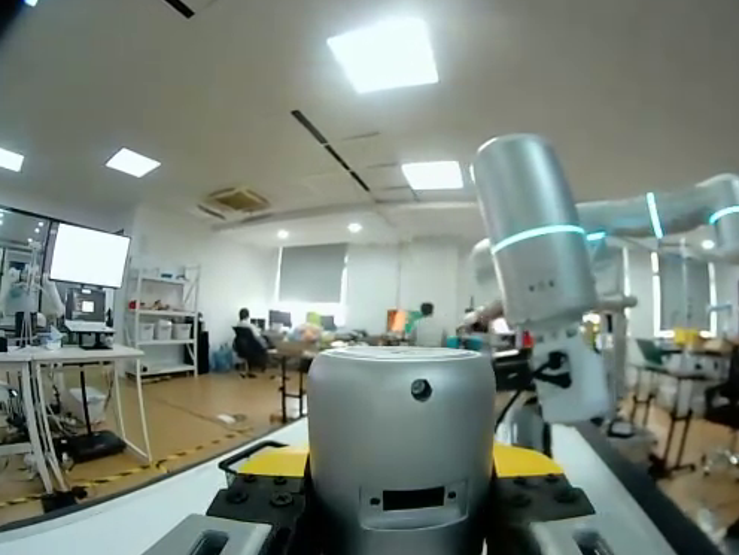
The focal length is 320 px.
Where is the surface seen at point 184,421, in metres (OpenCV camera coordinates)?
(-1.743, 1.236, 2.308)

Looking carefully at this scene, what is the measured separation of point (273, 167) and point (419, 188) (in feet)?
5.73

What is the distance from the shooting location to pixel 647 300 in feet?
11.60

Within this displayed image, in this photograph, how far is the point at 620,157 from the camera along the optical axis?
7.163 ft

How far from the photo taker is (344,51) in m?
1.59

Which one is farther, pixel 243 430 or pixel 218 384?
pixel 218 384

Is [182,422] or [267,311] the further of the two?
[267,311]

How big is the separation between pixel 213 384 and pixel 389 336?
270.1cm

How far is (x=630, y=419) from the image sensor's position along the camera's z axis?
1.54 meters

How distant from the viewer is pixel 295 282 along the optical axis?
549.1 cm

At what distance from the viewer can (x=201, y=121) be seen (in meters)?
2.30

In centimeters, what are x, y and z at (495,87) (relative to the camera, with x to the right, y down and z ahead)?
(84.7, -140.5, 185.1)

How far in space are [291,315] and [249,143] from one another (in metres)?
3.27

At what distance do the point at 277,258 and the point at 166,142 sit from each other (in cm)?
369.0

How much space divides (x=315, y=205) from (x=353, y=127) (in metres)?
2.05

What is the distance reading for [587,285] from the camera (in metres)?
0.23

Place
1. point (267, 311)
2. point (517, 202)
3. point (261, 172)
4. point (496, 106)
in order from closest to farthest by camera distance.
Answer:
point (517, 202), point (496, 106), point (261, 172), point (267, 311)

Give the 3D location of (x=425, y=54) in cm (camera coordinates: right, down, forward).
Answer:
(29.4, -140.5, 159.3)

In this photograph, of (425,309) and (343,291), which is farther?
(343,291)

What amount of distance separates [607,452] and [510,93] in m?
2.34

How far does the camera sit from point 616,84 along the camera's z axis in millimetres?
1385

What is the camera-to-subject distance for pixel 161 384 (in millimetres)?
3362

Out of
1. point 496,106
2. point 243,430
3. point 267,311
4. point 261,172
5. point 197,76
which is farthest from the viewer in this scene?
point 267,311
